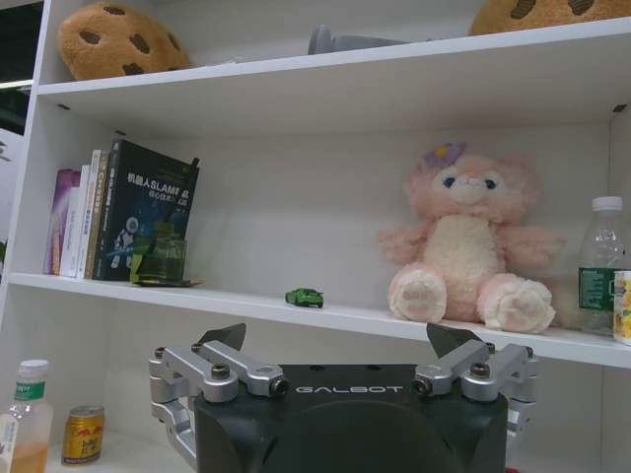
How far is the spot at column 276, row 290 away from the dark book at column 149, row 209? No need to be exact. around 0.29 m
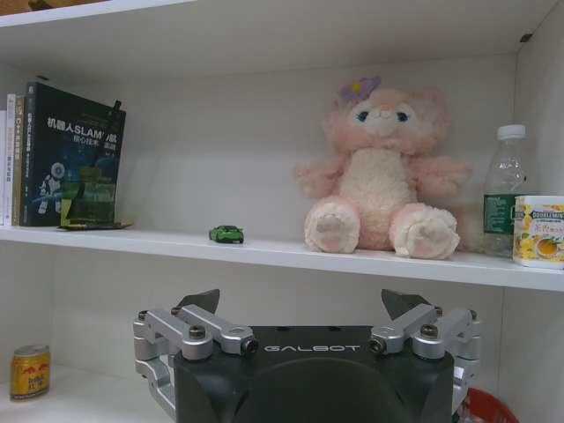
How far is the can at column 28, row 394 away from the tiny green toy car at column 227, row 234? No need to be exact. around 0.55 m
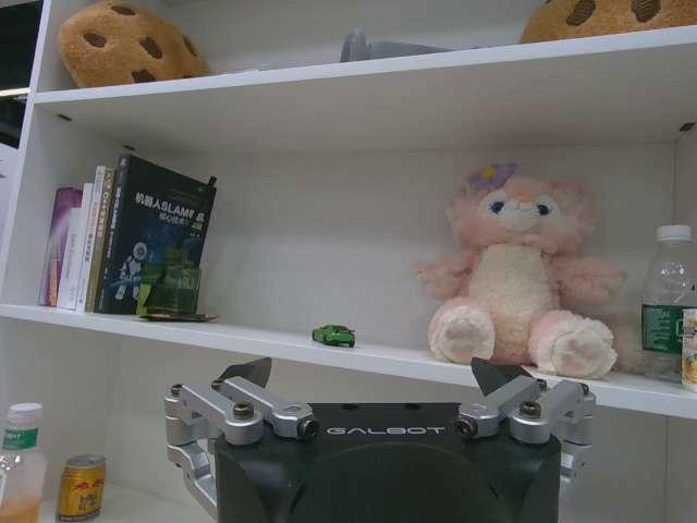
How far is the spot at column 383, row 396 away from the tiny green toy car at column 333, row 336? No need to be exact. around 0.22 m
